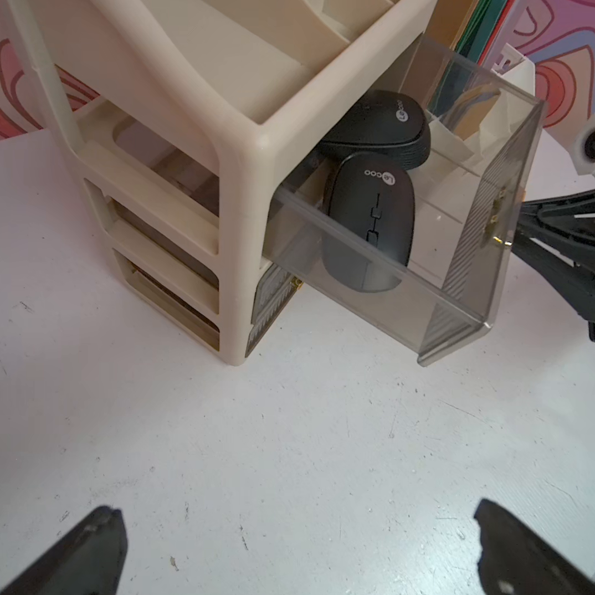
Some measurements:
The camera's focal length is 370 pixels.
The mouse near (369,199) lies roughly 18.5 cm from the fingertips.
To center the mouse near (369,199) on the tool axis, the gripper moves 4.6 cm to the right and 4.5 cm up.
